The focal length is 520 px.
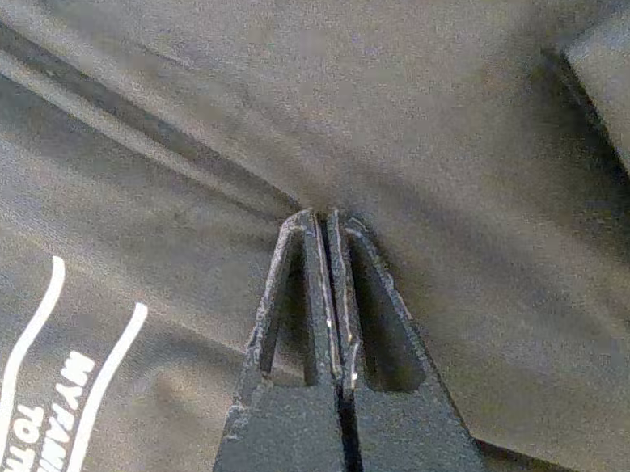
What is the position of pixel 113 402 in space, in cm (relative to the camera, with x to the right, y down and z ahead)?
(-5.4, 4.5, 13.6)

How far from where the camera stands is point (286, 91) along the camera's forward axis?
122 millimetres

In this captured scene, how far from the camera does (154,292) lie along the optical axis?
0.428 feet

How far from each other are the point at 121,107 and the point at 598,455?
0.134 metres

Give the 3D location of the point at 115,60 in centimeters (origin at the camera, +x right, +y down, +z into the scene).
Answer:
(-5.0, -4.4, 12.8)

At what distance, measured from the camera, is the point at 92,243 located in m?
0.132

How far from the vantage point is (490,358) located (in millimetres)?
111

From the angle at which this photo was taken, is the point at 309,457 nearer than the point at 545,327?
Yes

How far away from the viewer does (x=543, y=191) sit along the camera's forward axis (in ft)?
0.368

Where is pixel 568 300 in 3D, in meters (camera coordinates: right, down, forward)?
(0.052, 0.013, 0.110)

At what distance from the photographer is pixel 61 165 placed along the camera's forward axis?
0.132m

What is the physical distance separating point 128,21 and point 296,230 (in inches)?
2.73

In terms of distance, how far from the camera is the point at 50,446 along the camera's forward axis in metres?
0.140

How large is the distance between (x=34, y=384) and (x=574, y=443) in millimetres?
136

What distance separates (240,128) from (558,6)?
7.2 centimetres

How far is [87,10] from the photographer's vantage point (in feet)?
0.420

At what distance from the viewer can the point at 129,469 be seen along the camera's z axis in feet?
0.450

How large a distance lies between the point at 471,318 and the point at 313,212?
4.1cm

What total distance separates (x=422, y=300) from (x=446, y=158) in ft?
0.101

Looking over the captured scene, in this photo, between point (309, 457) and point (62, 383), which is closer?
point (309, 457)
